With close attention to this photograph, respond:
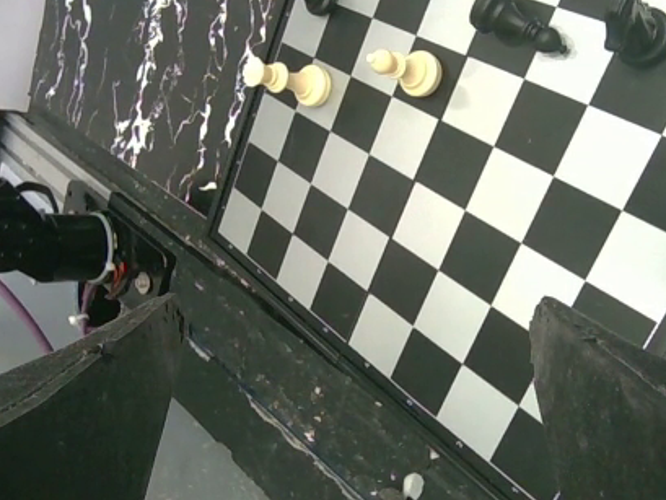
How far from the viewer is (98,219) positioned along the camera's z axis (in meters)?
0.593

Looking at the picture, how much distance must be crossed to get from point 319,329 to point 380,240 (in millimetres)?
75

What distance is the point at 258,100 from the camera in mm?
438

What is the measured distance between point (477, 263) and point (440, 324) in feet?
0.133

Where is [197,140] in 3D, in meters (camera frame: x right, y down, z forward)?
(-0.110, -0.089, 0.522)

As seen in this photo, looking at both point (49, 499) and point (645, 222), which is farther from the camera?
point (645, 222)

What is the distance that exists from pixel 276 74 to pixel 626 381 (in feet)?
1.010

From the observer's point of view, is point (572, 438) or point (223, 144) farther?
point (223, 144)

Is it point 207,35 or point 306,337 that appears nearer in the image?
point 306,337

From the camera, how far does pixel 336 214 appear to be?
390 mm

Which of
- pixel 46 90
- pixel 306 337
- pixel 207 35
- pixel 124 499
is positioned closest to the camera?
pixel 124 499

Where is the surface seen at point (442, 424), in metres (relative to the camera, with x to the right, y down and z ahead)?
(0.058, 0.093, 0.341)

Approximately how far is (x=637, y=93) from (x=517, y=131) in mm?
58

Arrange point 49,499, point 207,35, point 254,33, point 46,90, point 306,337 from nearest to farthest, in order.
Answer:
point 49,499 < point 306,337 < point 254,33 < point 207,35 < point 46,90

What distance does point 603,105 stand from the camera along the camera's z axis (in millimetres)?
277

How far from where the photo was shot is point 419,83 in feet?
1.083

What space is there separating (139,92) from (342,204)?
293 millimetres

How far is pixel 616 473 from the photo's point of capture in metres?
0.097

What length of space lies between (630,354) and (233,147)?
0.385 m

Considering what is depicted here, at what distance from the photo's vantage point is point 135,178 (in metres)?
0.594

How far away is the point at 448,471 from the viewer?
1.203 ft

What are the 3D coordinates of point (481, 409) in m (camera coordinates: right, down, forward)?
(0.076, 0.081, 0.326)

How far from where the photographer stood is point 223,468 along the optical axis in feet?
1.655
